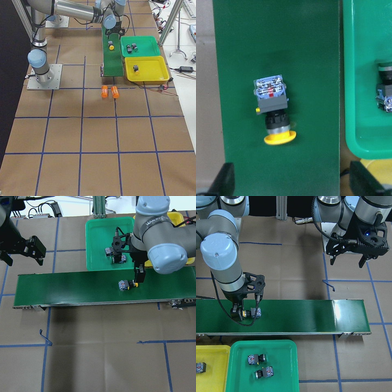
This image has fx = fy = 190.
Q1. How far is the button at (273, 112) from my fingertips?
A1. It measures 7.0 centimeters.

